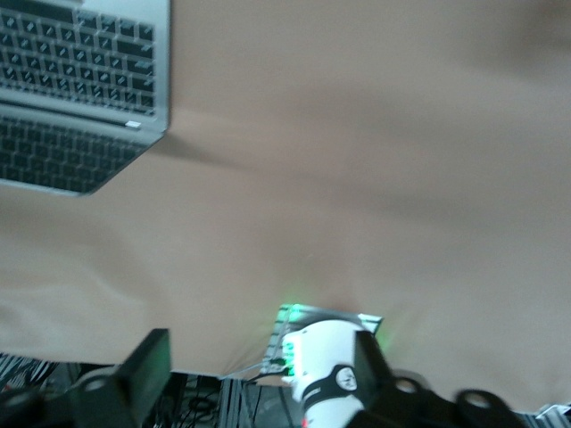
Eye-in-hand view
The fingertips would come level with the laptop after a forward move of 24.9 centimetres.
Relative to the gripper, the laptop is on the left.
Per the wrist feed, pointing the jaws at the laptop needs a move up.
